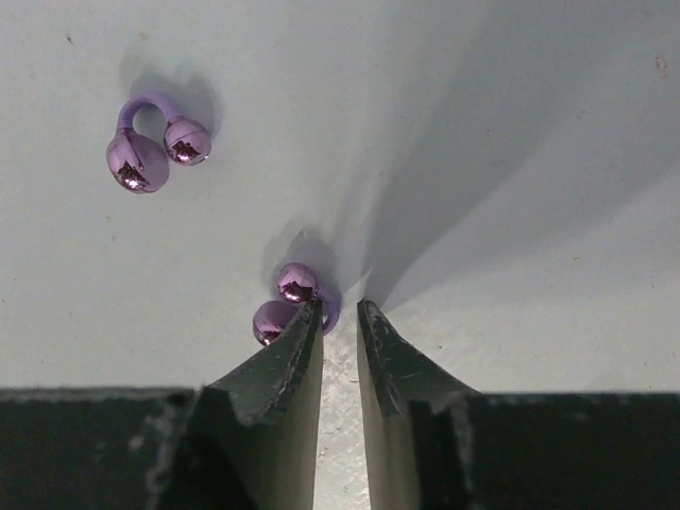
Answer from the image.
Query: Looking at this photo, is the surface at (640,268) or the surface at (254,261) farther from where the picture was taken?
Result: The surface at (254,261)
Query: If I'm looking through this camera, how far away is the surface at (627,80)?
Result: 9.7 centimeters
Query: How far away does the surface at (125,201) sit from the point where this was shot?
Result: 15.2 centimeters
